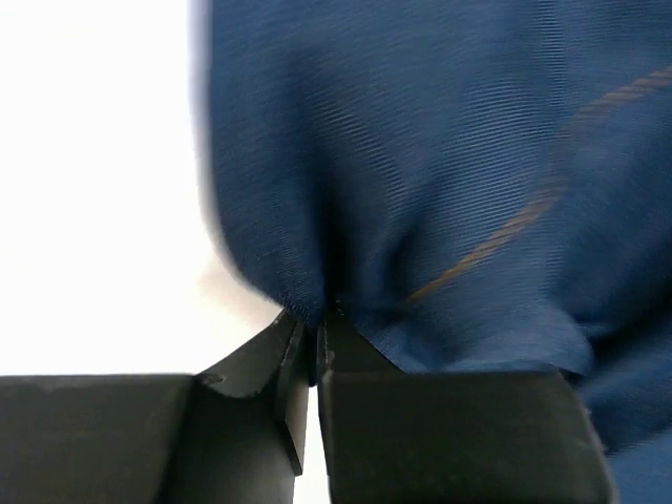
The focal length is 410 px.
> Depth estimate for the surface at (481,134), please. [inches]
4.5 in
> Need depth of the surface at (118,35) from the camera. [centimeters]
12.5 cm
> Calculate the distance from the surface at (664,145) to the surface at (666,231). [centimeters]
2.9 cm
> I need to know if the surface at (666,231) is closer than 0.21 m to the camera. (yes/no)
Yes
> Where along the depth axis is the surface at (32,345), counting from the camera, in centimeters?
16.2 cm
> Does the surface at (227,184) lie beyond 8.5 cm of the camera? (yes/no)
Yes
